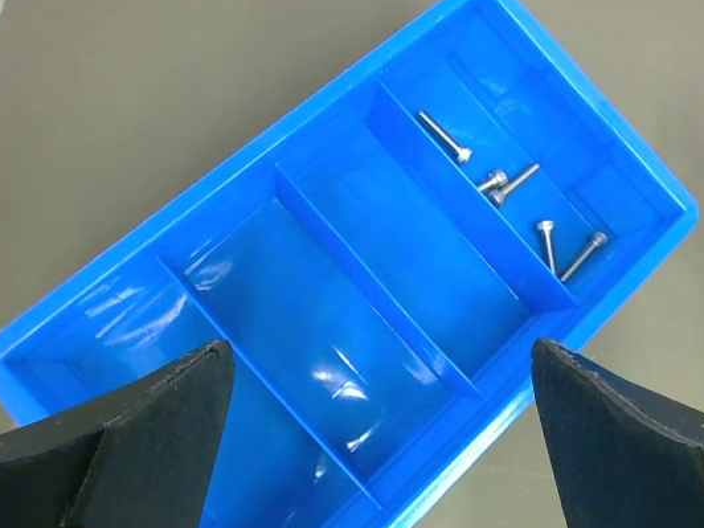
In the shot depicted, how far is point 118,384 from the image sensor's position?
12.56 inches

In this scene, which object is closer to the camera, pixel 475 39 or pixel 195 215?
pixel 195 215

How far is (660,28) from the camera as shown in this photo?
0.421 m

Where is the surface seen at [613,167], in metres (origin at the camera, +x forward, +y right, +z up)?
(0.322, 0.166, 0.062)

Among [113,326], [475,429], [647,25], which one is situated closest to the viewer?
[475,429]

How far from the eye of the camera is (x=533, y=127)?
35.7cm

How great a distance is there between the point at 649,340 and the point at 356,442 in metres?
0.228

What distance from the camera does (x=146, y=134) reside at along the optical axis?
35.5 centimetres

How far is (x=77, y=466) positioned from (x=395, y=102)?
278 millimetres

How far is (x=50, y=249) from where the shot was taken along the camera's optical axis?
1.098ft

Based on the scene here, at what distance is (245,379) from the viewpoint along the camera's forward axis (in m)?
0.329

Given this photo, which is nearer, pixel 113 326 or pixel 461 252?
pixel 113 326

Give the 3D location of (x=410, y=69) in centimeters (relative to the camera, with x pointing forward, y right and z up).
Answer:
(33.7, 3.8, 12.6)

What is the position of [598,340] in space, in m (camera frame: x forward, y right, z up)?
(0.364, 0.180, -0.056)

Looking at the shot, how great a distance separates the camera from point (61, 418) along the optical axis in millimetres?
91

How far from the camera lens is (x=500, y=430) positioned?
0.258 meters

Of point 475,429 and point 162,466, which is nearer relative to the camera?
point 162,466

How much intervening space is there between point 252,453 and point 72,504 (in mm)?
262

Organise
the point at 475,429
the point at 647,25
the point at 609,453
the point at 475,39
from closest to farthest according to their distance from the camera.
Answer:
the point at 609,453, the point at 475,429, the point at 475,39, the point at 647,25

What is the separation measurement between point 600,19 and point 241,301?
361 millimetres

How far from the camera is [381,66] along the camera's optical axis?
29.4 centimetres

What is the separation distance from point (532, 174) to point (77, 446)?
360mm

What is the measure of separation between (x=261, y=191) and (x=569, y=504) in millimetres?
252
